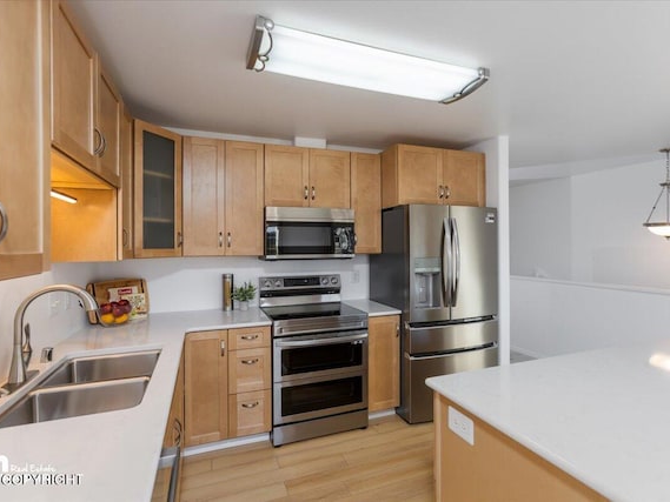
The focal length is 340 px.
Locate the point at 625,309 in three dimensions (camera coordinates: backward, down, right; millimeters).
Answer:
(-3481, 601, 2962)

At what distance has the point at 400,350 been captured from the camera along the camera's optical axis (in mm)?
2783

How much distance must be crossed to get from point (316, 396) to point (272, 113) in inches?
82.7

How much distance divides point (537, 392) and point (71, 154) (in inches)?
72.3

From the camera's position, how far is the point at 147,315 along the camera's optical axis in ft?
8.27

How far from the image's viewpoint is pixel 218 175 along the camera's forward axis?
8.36ft

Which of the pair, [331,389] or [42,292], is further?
[331,389]

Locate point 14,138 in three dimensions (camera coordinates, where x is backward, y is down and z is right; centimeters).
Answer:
(-78, -26, -75)

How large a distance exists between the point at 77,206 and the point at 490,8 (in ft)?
7.09

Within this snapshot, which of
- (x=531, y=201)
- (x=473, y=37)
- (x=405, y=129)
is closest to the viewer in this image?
(x=473, y=37)

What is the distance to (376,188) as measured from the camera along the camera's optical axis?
9.91 feet

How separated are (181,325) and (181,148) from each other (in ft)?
4.14

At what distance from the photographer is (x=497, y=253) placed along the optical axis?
303 centimetres

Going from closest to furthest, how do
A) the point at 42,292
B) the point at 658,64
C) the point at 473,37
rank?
the point at 42,292 → the point at 473,37 → the point at 658,64

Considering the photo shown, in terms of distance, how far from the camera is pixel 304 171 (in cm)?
278

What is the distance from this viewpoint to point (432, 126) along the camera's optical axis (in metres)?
2.72

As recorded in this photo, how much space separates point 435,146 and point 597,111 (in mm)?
1221

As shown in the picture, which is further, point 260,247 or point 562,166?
point 562,166

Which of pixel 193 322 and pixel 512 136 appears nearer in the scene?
pixel 193 322

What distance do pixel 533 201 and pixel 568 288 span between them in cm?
179

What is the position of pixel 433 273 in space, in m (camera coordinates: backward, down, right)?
(-2.77, 0.18, 0.81)

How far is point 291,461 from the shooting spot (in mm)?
2246

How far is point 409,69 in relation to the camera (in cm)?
172
